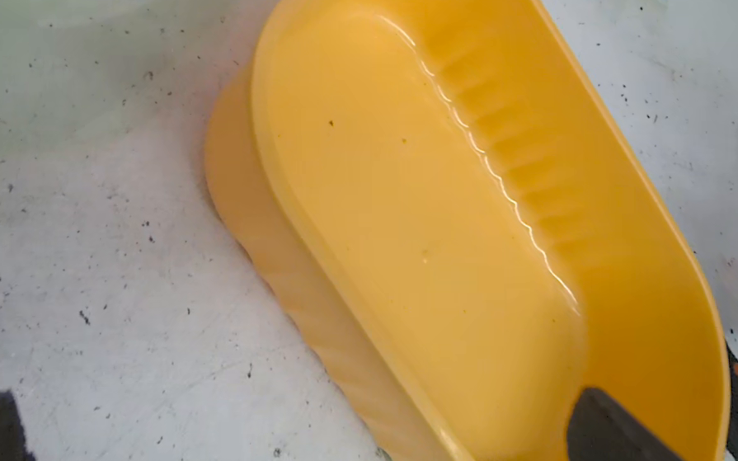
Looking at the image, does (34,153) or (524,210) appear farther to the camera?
(524,210)

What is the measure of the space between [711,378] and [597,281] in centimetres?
5.9

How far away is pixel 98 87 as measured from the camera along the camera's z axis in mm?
181

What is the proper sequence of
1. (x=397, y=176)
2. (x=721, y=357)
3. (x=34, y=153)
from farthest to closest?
(x=721, y=357) > (x=397, y=176) > (x=34, y=153)

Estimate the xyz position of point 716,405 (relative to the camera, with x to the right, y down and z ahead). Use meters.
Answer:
(0.151, 0.067, 0.285)

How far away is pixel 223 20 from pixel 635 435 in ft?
0.624

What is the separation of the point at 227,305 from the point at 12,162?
3.36 inches

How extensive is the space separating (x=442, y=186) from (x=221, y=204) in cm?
12.7

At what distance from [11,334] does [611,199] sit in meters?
0.260

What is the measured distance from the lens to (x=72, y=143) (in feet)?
0.572

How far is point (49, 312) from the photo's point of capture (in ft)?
0.549

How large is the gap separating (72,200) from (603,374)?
10.70 inches

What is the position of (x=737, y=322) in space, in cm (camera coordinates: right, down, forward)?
(25.9, 5.5, 45.1)

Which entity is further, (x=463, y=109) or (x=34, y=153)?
(x=463, y=109)

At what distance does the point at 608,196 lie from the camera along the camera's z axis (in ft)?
0.947

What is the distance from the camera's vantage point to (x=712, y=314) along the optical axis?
291 millimetres

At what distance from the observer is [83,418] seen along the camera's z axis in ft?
0.565

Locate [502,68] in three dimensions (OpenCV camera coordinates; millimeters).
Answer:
(64, -75, 270)

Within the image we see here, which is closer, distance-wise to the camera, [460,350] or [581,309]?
[460,350]

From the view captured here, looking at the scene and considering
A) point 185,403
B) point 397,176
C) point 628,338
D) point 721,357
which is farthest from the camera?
point 628,338

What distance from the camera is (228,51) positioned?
0.215 meters

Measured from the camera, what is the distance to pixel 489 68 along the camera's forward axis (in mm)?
273

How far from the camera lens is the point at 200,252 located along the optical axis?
0.656ft
